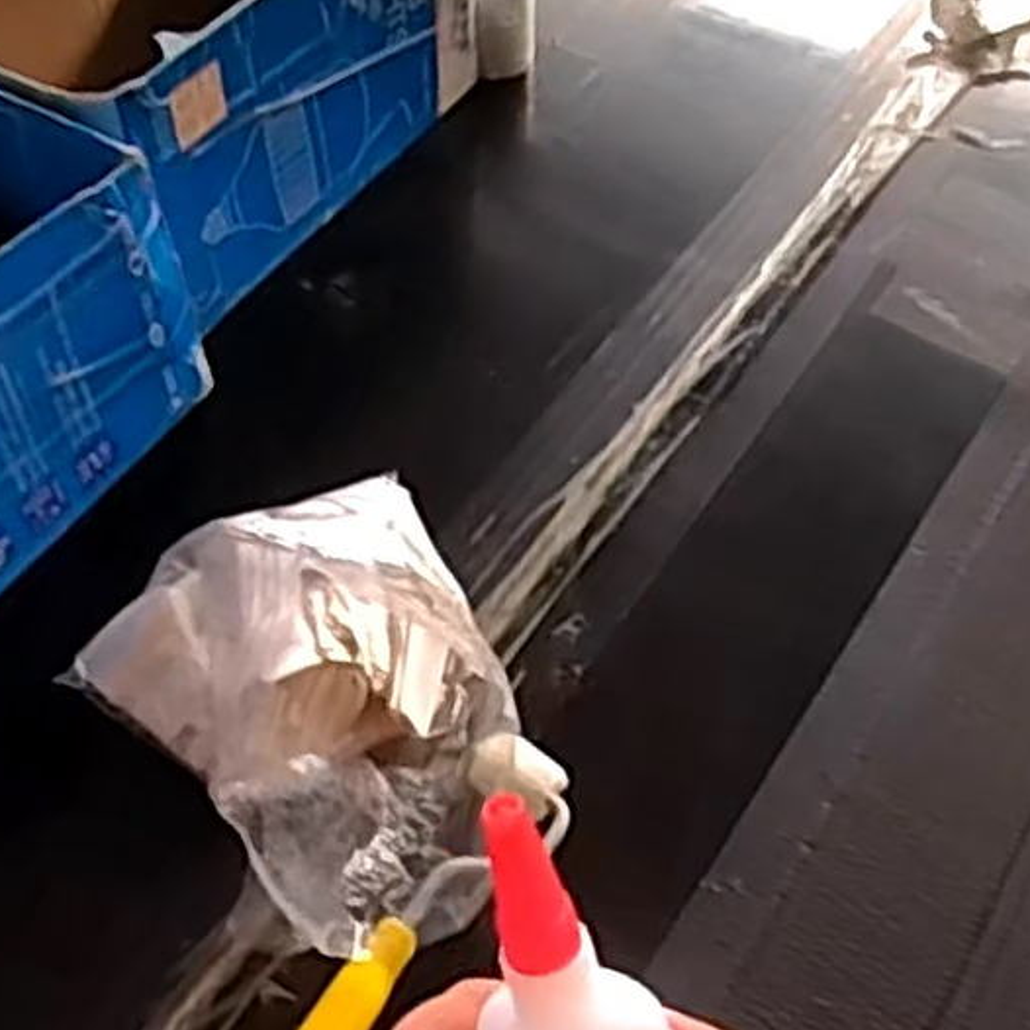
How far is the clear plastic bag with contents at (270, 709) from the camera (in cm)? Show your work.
Endpoints: (184, 535), (474, 850)
True span ≈ 16.7 cm
Span in the image = √((474 - 184)² + (850 - 535)²) = 428 px
Focal length ≈ 1350 px
Depth = focal length · true span / span in the image = 1350 · 16.7 / 428 = 52.7 cm
